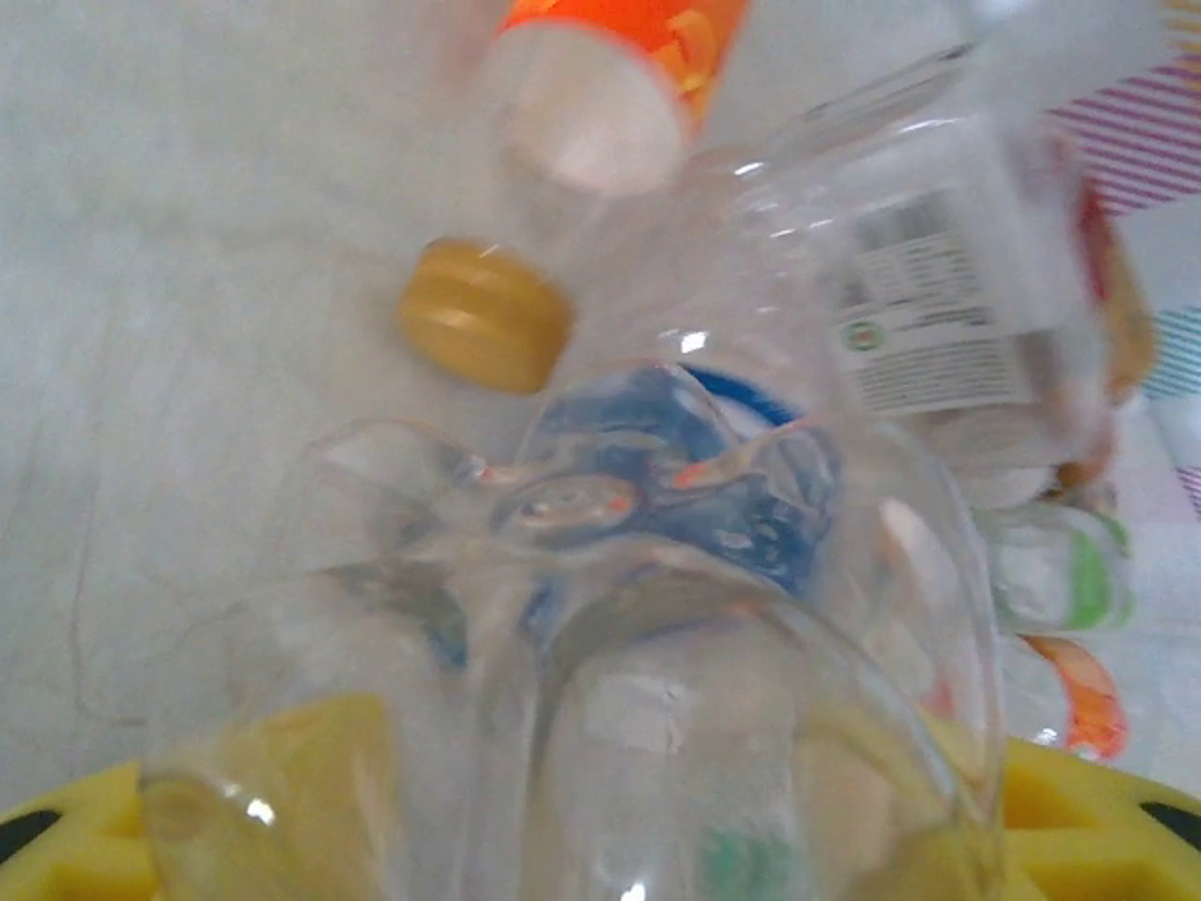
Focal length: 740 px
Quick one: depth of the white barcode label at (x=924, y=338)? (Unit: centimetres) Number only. 25.2
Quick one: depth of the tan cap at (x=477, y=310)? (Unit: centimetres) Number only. 15.8
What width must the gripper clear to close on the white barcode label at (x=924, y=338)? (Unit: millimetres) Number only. 52
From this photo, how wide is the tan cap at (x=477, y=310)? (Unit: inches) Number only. 1.4
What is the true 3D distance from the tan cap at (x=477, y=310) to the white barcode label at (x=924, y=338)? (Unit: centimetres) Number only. 16.8
